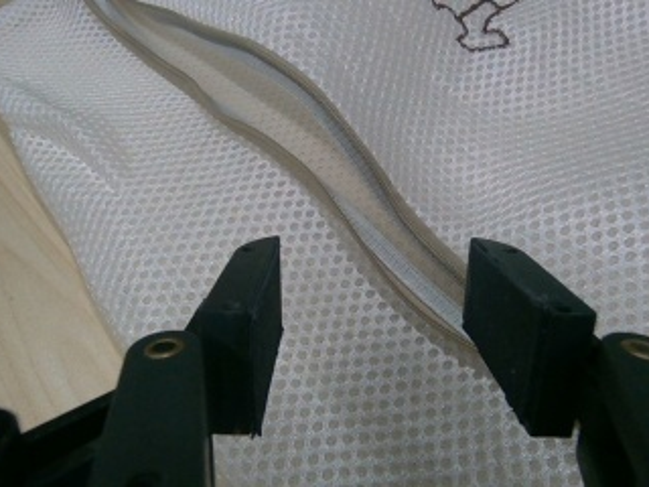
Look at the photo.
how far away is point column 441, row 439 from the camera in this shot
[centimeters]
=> 11.4 cm
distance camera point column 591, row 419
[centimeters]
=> 6.6 cm
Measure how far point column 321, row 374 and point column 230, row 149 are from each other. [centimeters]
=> 9.0 cm
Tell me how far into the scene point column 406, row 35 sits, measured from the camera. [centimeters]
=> 16.9 cm
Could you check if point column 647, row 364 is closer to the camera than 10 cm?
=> yep
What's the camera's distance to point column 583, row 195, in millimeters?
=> 139 mm
